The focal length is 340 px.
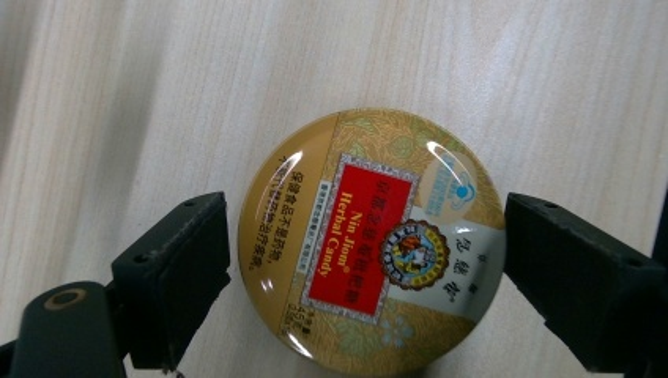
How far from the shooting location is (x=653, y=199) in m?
0.11

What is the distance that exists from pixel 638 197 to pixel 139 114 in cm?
16.8

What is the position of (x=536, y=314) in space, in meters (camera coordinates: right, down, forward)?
(0.068, 0.042, 0.114)

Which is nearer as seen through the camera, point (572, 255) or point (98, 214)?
point (572, 255)

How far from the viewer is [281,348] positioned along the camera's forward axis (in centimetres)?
11.4

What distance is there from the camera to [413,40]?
112 millimetres

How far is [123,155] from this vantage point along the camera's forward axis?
0.370 feet

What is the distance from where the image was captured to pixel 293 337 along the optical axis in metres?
0.09

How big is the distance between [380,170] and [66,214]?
0.10m

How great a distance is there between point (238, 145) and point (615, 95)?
126mm

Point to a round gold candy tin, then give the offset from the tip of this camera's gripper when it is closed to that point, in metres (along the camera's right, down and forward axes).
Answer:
[371,240], offset (0.000, 0.006, -0.025)

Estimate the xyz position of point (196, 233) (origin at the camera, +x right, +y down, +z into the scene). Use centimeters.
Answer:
(-3.0, 1.0, 7.5)

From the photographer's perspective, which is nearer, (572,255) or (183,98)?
(572,255)

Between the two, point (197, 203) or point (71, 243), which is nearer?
point (197, 203)

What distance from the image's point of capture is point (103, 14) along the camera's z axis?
0.368 ft

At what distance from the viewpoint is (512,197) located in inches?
3.41

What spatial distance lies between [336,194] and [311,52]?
5.3 centimetres

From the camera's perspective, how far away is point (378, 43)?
0.369 ft
